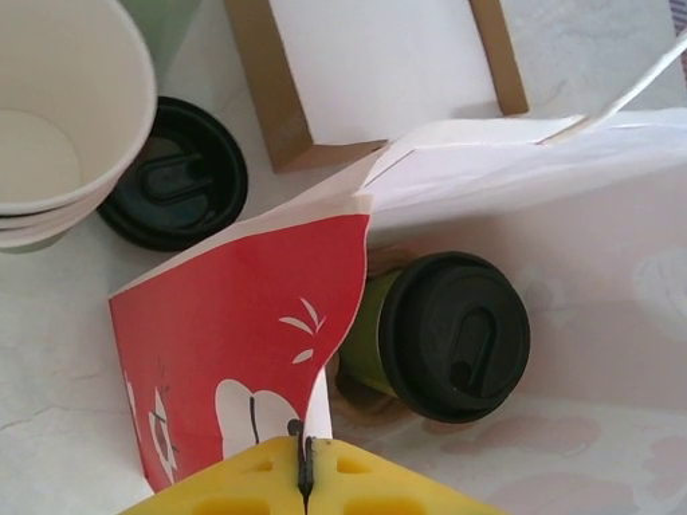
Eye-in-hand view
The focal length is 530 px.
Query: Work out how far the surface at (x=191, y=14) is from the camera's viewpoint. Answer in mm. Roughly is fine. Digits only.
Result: 245
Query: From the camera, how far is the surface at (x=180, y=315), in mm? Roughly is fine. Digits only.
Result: 172
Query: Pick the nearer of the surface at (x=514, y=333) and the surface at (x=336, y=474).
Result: surface at (x=336, y=474)
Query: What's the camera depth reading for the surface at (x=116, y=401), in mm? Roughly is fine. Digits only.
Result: 289
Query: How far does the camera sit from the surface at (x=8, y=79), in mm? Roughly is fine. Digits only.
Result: 208
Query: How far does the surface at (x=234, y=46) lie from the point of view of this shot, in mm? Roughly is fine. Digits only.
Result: 364
